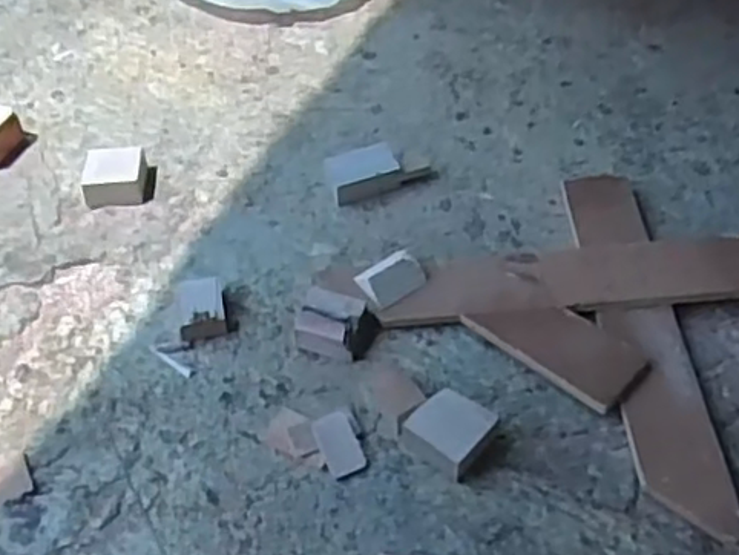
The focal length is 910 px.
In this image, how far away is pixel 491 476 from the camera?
67.6 centimetres

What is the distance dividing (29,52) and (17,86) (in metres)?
0.059

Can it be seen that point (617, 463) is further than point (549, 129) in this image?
No

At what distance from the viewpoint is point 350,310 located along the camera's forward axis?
0.749m

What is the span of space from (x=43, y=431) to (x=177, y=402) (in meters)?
0.105

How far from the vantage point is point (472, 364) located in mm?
744

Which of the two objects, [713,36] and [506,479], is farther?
[713,36]

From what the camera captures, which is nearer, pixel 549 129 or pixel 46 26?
pixel 549 129

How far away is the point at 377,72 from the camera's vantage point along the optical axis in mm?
988

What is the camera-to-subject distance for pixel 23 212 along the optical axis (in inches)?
33.76

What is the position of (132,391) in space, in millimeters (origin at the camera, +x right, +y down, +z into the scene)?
(-192, 93, 732)

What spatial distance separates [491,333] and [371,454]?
0.147 metres

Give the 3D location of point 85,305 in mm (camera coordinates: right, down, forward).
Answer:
(-250, 25, 790)

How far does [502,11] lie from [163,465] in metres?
0.656

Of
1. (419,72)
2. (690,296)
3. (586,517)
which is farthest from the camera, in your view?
(419,72)

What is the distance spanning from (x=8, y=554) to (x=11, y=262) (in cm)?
28.0

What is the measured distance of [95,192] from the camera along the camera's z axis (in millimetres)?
853

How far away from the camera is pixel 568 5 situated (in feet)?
3.450

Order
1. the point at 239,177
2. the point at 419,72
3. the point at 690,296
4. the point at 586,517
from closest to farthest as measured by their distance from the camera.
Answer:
the point at 586,517, the point at 690,296, the point at 239,177, the point at 419,72

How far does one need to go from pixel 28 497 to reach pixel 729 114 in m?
0.751

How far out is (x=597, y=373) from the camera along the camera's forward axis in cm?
71.2

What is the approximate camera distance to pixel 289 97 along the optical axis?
960 millimetres

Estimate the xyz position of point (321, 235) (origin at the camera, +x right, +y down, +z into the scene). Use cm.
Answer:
(-4.5, -3.9, 83.8)
